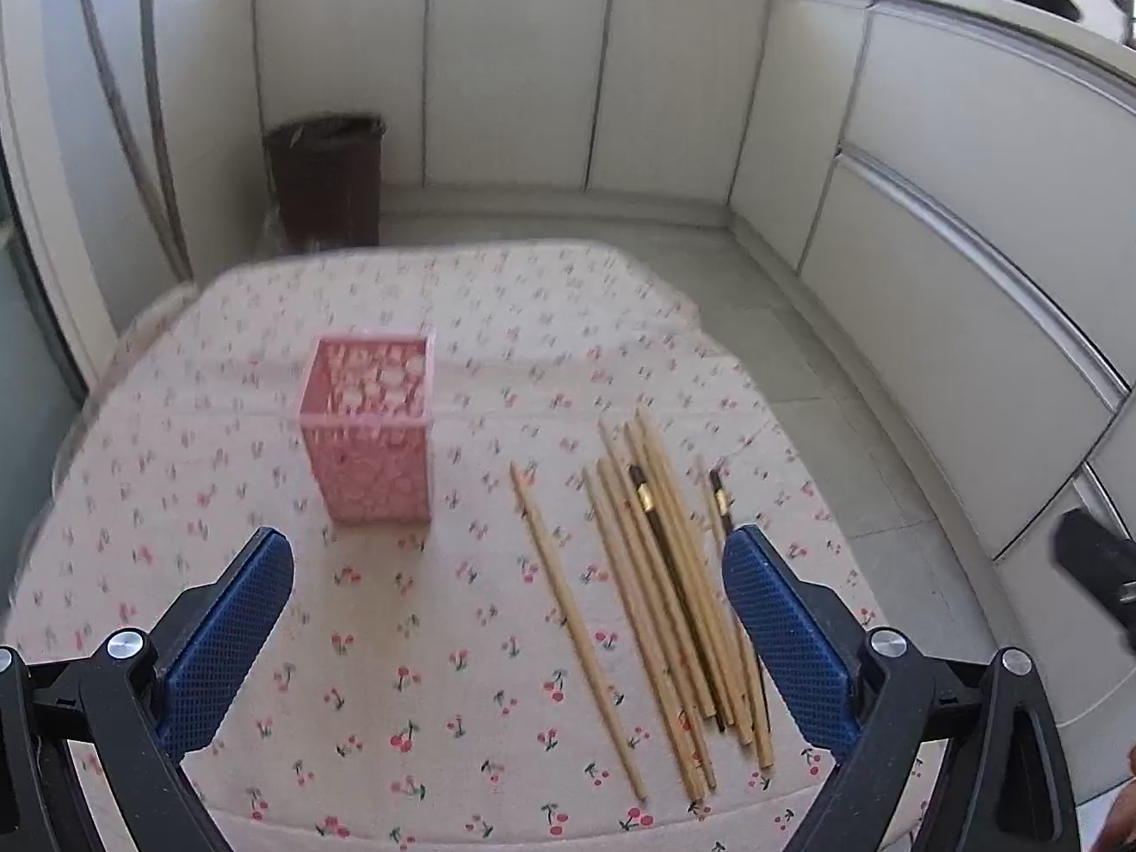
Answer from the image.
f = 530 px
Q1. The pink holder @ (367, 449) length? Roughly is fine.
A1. Maybe 0.12 m.

